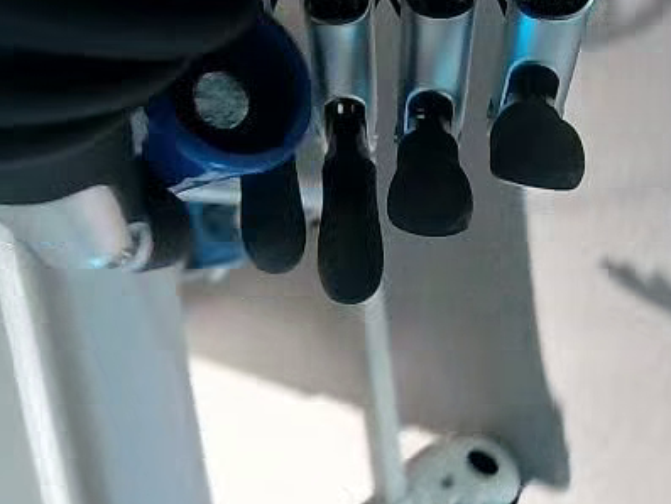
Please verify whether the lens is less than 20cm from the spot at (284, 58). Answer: Yes.
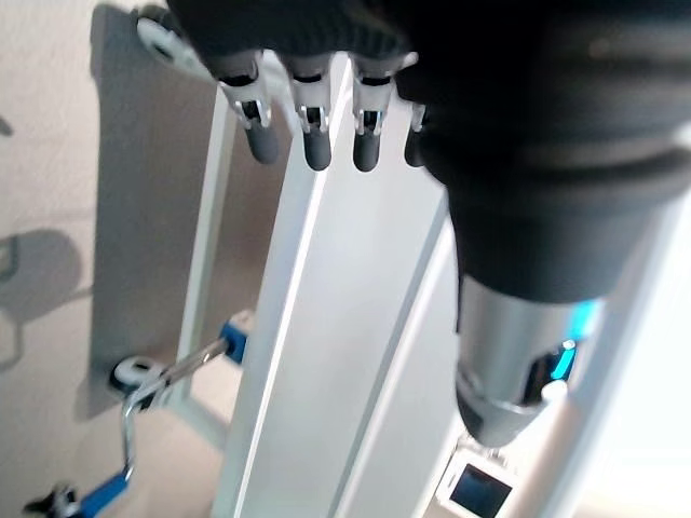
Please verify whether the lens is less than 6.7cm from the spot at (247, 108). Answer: No.
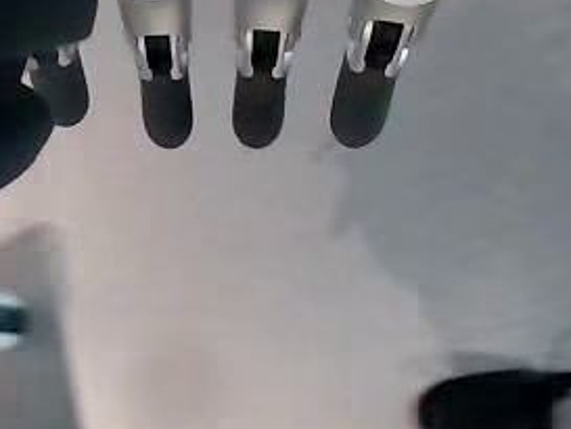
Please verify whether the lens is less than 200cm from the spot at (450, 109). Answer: Yes.
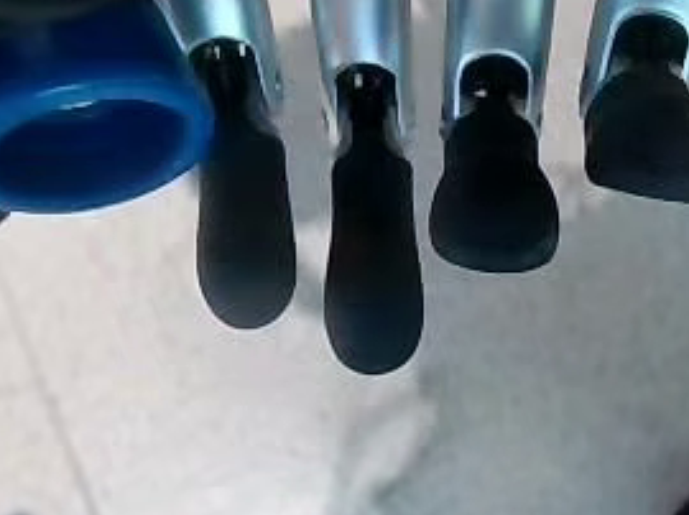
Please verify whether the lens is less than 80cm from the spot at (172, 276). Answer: Yes.
